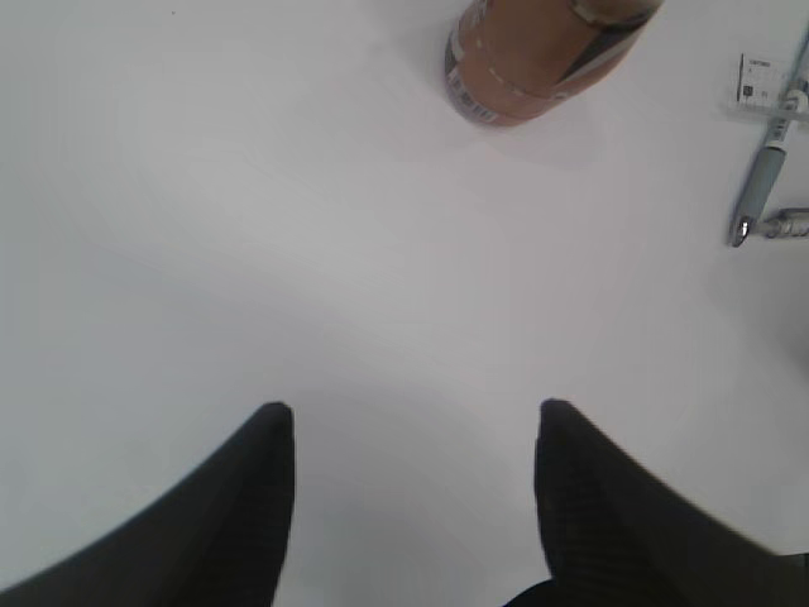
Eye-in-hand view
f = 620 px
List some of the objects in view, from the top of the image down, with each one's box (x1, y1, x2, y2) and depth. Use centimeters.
- brown jar: [445, 0, 662, 125]; 23.5 cm
- gray pen: [731, 32, 809, 247]; 32.9 cm

